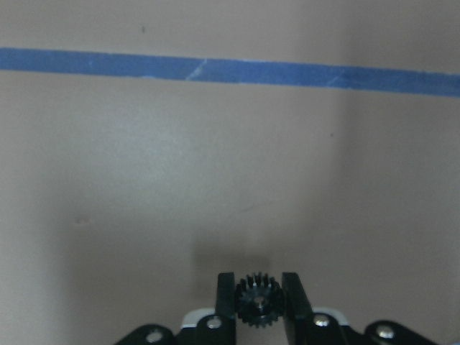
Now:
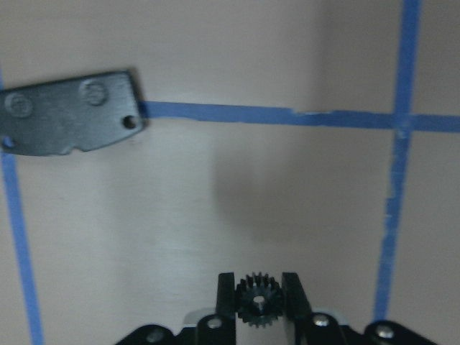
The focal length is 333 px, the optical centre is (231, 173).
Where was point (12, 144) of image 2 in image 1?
out of view
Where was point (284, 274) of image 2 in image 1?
on the gripper
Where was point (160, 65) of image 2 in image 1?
out of view
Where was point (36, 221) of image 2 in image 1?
out of view
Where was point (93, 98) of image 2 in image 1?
out of view
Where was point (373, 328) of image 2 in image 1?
on the gripper
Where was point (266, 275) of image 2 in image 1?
on the gripper
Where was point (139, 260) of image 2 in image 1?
out of view
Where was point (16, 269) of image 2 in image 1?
out of view
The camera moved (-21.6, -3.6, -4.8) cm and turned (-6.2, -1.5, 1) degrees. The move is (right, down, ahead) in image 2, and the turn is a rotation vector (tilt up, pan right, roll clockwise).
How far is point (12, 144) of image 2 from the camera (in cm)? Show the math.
Match in image 1: out of view, so can't triangulate
Depth by eye ~ 19.7 cm
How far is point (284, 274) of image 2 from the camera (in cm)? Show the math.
Match in image 1: it moves with the camera, so can't triangulate
Depth by eye ~ 15.1 cm
